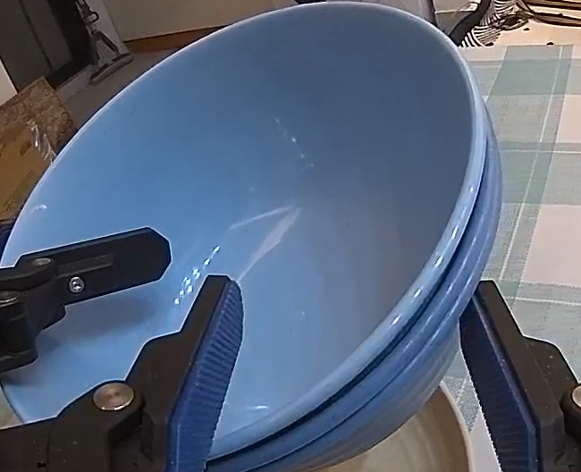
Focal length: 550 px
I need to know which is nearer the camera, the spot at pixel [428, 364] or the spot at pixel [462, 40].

spot at pixel [428, 364]

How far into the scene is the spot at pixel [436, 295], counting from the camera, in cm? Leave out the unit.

10.2

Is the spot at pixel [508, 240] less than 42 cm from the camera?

yes

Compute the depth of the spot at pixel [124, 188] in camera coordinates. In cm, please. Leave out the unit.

21.2

